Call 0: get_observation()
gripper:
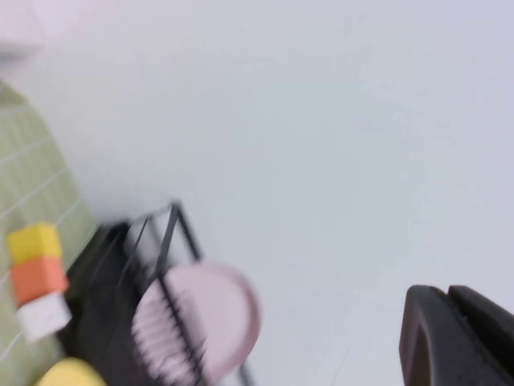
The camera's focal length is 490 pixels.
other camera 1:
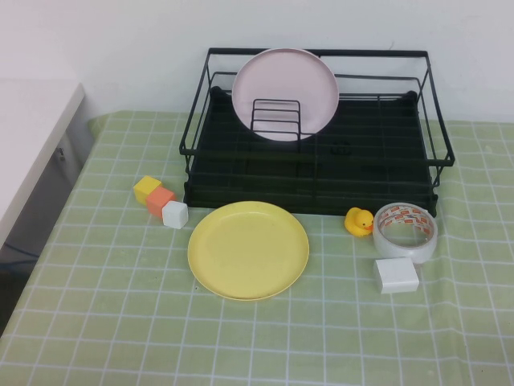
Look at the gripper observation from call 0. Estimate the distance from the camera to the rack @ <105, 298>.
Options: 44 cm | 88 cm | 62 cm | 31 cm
62 cm

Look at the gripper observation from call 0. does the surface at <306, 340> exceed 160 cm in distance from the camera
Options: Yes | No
No

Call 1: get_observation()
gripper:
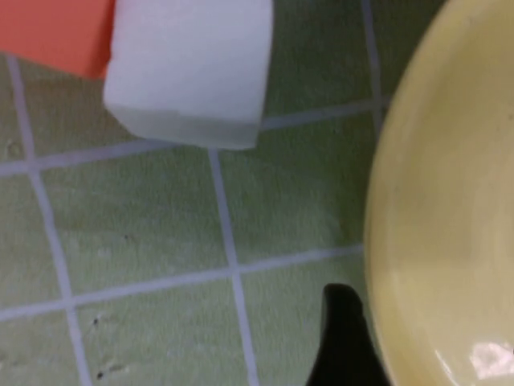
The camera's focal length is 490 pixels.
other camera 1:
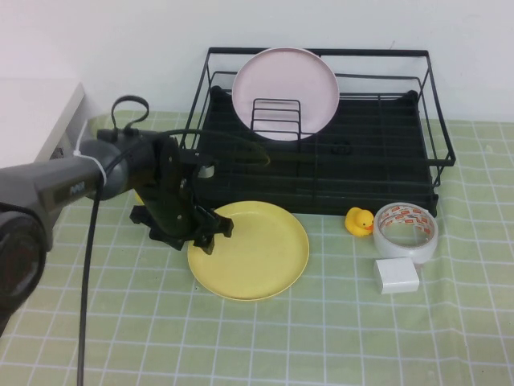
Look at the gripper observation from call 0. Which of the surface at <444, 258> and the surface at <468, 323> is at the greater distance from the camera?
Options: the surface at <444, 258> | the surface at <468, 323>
the surface at <444, 258>

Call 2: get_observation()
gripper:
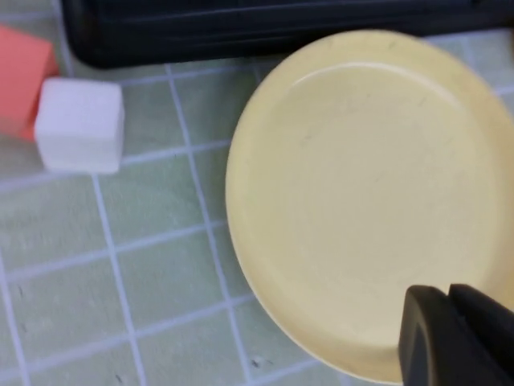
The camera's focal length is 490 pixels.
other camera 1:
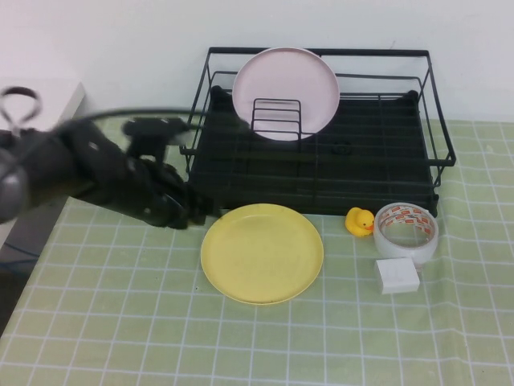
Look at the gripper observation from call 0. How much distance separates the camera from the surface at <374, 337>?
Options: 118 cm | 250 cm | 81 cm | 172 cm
81 cm

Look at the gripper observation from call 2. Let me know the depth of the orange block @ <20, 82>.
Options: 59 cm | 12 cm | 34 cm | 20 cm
20 cm

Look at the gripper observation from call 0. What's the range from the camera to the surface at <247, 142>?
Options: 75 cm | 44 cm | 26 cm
75 cm

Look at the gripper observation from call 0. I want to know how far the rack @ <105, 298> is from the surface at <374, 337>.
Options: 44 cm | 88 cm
44 cm

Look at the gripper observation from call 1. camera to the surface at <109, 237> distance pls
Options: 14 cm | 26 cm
14 cm

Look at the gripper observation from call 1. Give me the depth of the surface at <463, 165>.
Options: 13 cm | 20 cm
13 cm

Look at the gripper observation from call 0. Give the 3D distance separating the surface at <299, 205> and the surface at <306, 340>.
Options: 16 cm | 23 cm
23 cm

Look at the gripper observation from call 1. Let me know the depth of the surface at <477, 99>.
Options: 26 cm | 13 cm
13 cm

